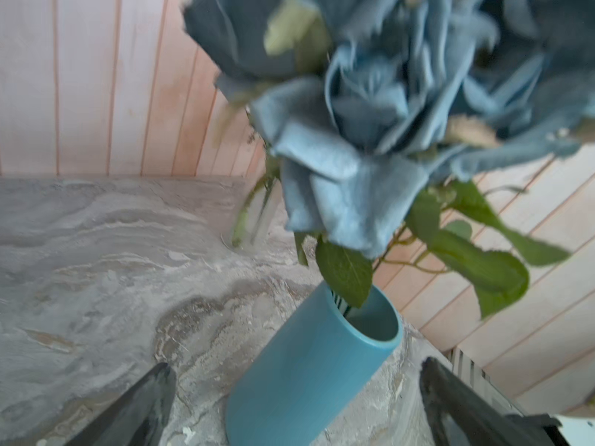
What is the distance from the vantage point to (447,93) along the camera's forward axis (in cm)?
8.2

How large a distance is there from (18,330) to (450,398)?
384 mm

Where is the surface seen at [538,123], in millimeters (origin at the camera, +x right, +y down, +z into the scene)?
(77, -30, 82)

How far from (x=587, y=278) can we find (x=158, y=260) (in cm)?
82.2

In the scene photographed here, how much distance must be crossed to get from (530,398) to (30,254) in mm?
985

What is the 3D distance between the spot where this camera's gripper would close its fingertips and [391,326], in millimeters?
136

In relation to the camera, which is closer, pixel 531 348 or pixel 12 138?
pixel 12 138

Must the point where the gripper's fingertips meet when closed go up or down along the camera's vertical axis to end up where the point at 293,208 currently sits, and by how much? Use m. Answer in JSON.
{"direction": "up", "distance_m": 0.058}

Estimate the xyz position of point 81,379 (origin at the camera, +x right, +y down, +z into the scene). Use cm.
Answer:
(-22.1, 14.9, 24.8)

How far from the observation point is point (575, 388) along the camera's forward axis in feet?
1.746

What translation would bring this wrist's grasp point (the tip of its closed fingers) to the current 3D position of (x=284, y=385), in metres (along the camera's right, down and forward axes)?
(-0.010, 0.076, 0.116)

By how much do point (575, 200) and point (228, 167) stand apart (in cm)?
81.2

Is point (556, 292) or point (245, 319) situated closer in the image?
point (245, 319)

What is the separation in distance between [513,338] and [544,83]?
71.7 centimetres

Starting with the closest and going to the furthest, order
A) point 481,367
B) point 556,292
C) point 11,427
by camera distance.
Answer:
point 11,427, point 556,292, point 481,367

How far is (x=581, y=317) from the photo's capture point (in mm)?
517

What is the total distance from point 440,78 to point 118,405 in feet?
0.446

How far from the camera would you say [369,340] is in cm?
17.1

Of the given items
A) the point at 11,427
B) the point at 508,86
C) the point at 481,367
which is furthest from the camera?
the point at 481,367

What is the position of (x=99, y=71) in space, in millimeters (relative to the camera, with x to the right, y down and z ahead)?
(-331, -236, 421)

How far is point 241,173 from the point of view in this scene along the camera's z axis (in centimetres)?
80.8

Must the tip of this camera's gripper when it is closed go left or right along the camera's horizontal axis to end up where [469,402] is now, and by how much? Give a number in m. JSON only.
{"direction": "right", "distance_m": 0.050}

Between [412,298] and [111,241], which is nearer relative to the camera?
[111,241]

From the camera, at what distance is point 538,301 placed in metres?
0.552

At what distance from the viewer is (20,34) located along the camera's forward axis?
341 mm

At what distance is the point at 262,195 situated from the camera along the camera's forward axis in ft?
1.547

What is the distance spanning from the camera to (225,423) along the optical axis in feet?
0.889
